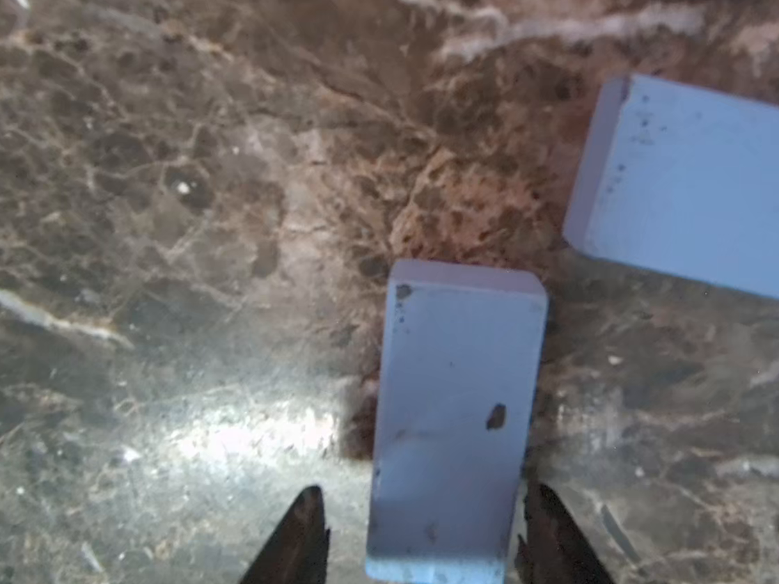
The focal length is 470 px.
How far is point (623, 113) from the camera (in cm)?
7.5
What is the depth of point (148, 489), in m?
0.111
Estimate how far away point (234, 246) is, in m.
0.097
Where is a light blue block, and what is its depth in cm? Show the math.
Location: (454, 427)
Edge pixels: (376, 417), (528, 436)
Apparent span = sqrt((528 - 376)^2 + (436 - 417)^2) = 153 px
True span ≈ 2.8 cm
Depth = focal length * true span / apparent span = 470 * 2.8 / 153 = 8.6 cm
